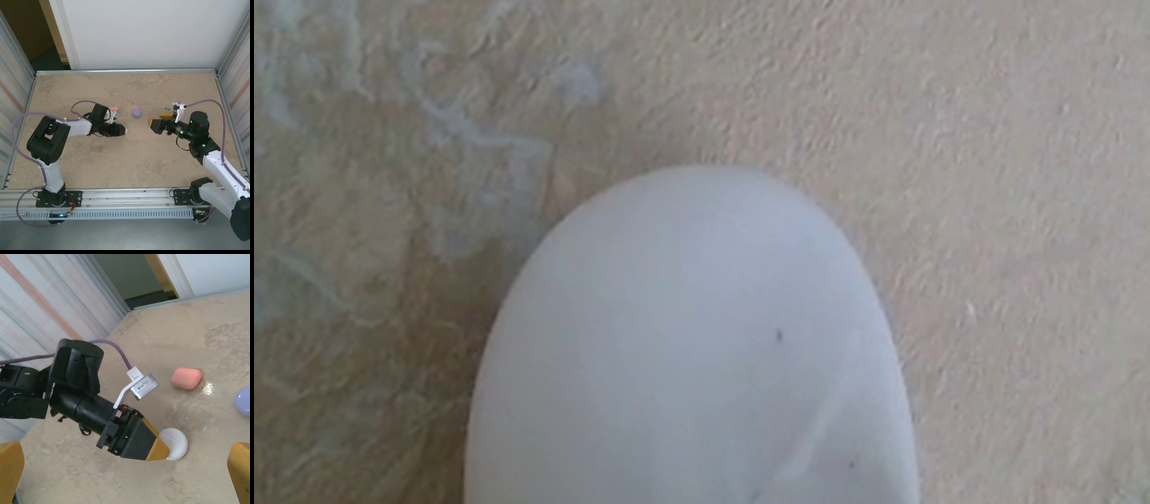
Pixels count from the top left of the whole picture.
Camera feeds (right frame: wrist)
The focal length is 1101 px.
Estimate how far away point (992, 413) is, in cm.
14.0
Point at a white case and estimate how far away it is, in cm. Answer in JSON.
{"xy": [694, 494], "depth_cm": 6.7}
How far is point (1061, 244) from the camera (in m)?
0.148
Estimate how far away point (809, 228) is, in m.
0.081
